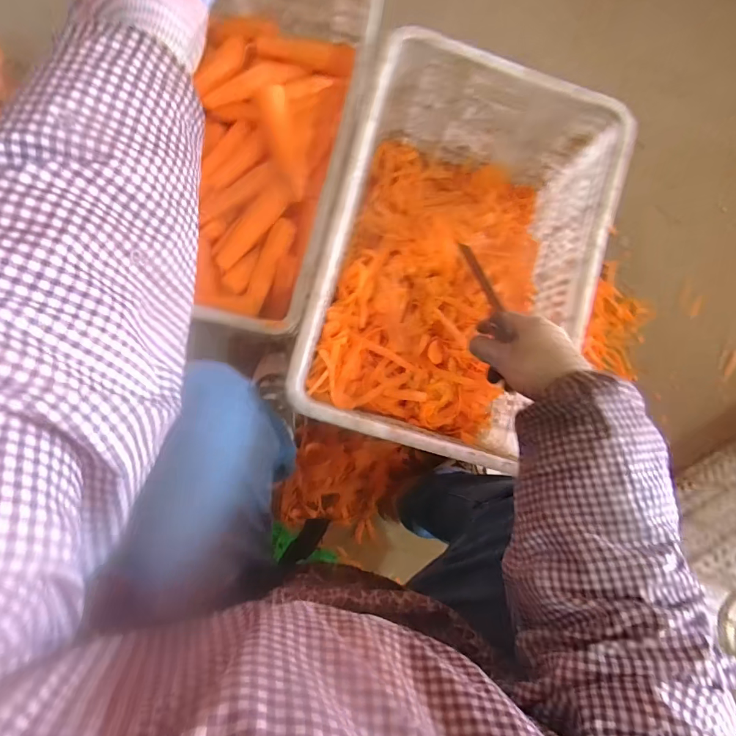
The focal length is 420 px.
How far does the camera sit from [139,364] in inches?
9.28

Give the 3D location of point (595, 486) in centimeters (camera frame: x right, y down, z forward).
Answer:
(16.1, 8.4, 30.1)

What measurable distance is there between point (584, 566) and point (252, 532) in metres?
0.260

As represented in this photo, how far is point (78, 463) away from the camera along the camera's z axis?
0.680 feet

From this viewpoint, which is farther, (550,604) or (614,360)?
(614,360)

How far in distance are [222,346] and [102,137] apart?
1.702 feet

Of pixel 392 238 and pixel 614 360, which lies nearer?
pixel 392 238

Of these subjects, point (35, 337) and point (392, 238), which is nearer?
point (35, 337)

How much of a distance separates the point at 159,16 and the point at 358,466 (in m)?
0.624

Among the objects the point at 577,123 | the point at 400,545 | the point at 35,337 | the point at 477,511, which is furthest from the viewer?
the point at 400,545

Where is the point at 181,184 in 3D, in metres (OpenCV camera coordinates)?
(-0.116, -0.114, 0.263)

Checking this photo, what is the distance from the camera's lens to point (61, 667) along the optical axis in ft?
0.501

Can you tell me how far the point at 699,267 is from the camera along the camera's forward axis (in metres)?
0.801

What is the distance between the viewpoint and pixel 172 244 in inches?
10.11

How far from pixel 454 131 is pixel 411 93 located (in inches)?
3.63

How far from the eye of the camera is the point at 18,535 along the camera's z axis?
0.155 m

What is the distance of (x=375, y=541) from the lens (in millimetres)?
777

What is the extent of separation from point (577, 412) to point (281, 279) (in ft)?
1.450

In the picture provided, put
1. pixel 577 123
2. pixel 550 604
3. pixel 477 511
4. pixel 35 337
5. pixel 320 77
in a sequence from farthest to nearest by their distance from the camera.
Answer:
pixel 320 77 → pixel 577 123 → pixel 477 511 → pixel 550 604 → pixel 35 337

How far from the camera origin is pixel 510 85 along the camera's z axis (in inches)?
21.90

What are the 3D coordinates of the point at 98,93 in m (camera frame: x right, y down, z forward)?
(-0.146, -0.149, 0.230)

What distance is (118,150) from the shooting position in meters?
0.228

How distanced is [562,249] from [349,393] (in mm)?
381
